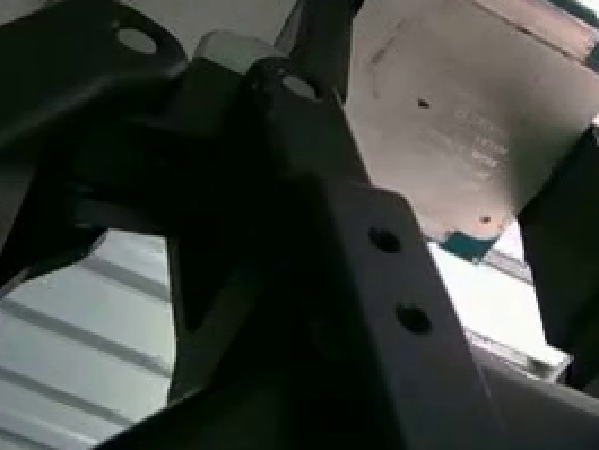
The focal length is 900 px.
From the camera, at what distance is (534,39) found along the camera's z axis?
137 millimetres

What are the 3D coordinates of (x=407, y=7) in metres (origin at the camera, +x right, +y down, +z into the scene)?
(0.017, -0.034, 0.136)

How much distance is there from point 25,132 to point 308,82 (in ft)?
0.13

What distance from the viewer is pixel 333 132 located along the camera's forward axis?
106 mm

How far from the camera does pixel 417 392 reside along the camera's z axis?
72 millimetres

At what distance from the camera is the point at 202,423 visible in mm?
74

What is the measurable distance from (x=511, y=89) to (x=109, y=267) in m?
0.24

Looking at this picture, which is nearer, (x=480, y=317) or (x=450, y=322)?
(x=450, y=322)

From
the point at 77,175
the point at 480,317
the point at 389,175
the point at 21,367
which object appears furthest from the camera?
the point at 21,367

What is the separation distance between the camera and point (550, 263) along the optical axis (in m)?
0.14

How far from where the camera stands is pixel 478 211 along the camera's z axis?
157mm

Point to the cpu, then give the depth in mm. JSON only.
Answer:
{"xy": [473, 107], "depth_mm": 145}

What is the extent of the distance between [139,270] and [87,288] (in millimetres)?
24

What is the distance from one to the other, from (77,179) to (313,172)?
28 millimetres

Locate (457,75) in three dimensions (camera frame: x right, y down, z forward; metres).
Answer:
(0.026, -0.024, 0.142)

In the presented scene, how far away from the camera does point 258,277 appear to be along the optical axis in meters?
0.10

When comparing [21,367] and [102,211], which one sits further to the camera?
[21,367]

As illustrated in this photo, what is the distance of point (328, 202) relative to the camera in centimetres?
8.9
